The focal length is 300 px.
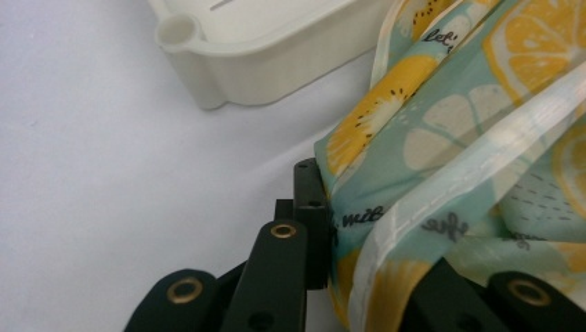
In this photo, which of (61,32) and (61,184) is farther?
(61,32)

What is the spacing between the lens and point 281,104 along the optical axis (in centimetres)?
13.2

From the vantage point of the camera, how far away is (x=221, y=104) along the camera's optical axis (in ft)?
0.44

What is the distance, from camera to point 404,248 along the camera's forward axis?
0.185ft

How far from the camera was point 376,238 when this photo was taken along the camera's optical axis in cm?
5.9

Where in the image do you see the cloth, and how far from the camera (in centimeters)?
[448,139], 6.2 centimeters

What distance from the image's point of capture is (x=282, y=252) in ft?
0.21

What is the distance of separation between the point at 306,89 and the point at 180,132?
5.8 centimetres

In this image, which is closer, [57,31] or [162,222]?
[162,222]

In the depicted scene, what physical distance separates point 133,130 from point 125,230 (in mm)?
45

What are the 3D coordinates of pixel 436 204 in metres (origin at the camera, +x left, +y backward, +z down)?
(-0.027, -0.056, 0.007)

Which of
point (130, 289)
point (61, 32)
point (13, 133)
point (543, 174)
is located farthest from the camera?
point (61, 32)

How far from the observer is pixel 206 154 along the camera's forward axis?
0.411ft

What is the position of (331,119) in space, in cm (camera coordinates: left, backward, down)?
(-1.6, -12.8, -2.0)

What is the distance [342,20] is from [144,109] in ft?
0.31

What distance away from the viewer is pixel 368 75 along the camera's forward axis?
13.5 centimetres

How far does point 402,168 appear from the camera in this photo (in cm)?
6.4

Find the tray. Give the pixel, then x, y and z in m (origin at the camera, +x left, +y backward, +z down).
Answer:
(263, 62), at (0.011, -0.105, -0.036)
